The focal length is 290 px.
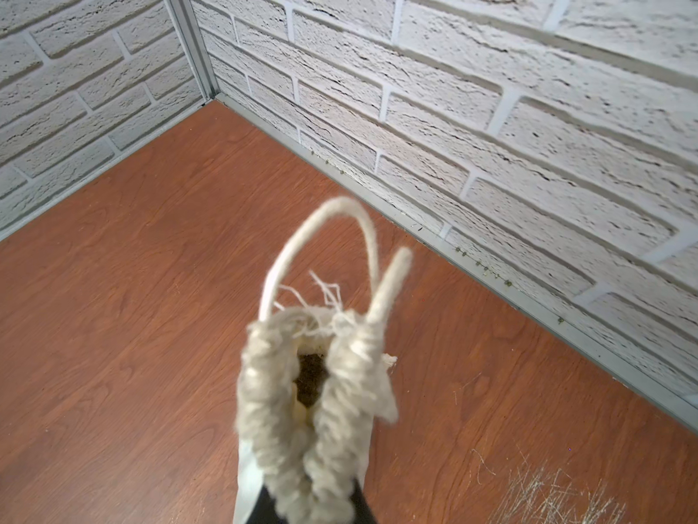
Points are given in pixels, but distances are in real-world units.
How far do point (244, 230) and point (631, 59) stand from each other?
44.2 centimetres

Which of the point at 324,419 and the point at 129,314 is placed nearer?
the point at 324,419

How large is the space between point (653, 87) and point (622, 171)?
65 millimetres

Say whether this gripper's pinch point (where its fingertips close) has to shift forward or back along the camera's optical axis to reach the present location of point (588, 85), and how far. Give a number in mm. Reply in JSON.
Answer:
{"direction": "forward", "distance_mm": 162}

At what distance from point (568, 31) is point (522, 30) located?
0.102 ft

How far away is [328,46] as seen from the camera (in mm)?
386

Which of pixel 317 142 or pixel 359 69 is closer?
pixel 359 69

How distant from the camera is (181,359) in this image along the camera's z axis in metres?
0.365

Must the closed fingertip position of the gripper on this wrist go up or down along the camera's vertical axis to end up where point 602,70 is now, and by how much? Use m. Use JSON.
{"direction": "up", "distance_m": 0.184}

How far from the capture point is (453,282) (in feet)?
1.409

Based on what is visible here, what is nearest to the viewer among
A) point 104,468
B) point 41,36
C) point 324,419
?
point 324,419

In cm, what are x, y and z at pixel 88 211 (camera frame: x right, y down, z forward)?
(-46.9, -8.5, 47.2)

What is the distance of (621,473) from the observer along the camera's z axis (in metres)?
0.338

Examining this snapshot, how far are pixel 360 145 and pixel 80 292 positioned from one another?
1.585 ft

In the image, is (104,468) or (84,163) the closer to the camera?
(104,468)

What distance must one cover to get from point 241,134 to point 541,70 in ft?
1.608

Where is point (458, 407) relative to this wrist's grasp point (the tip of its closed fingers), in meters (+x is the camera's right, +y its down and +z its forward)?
(0.134, 0.106, 0.262)

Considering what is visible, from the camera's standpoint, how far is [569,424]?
35.6cm

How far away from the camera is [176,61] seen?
58.0 cm

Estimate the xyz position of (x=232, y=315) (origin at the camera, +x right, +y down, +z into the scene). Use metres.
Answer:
(-0.165, 0.069, 0.395)

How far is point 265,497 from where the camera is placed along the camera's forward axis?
0.199 ft

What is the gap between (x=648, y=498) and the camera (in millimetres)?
330

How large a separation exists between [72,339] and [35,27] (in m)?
0.453

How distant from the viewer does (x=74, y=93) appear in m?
0.468

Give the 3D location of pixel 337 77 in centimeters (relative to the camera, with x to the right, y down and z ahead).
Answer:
(-1.9, -24.2, 41.0)

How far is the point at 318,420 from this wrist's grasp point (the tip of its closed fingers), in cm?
3.7

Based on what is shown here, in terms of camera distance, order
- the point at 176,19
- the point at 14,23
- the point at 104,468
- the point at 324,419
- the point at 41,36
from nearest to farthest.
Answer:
the point at 324,419
the point at 104,468
the point at 14,23
the point at 41,36
the point at 176,19
